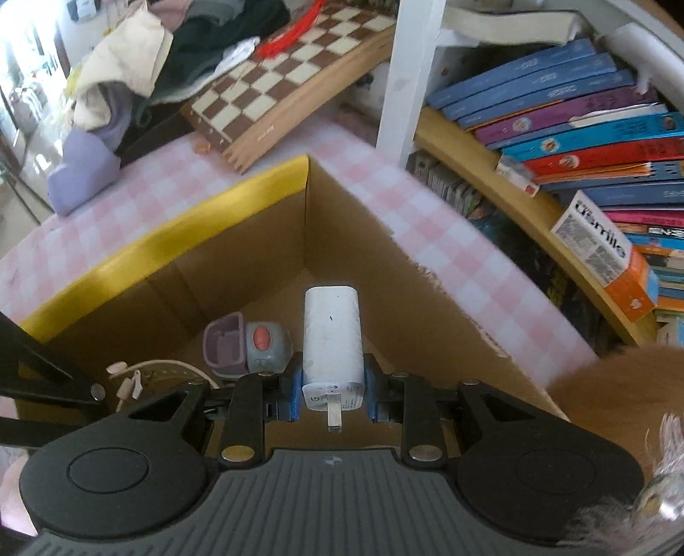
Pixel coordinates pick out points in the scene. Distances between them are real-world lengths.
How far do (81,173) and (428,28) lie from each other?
0.410 meters

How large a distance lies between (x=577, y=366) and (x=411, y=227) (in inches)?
8.76

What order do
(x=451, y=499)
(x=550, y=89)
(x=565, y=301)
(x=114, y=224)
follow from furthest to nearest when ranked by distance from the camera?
1. (x=565, y=301)
2. (x=114, y=224)
3. (x=550, y=89)
4. (x=451, y=499)

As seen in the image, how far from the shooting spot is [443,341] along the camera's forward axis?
6.07 inches

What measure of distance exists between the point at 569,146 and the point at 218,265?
35.0 cm

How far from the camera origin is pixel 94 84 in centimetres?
25.4

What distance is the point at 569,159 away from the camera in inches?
9.83

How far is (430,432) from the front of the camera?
6.3 centimetres

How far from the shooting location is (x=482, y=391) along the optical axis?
0.081 meters

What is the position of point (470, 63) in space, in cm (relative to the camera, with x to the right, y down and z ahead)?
(17.4, -27.5, 29.9)

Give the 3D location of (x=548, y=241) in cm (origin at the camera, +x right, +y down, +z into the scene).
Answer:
(22.0, -4.4, 26.7)

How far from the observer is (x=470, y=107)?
318mm

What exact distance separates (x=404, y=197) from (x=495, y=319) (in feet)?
0.515

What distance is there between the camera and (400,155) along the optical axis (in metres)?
0.351

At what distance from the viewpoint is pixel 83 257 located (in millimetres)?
269

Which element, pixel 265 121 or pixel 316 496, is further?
pixel 265 121

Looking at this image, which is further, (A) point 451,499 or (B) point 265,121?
(B) point 265,121
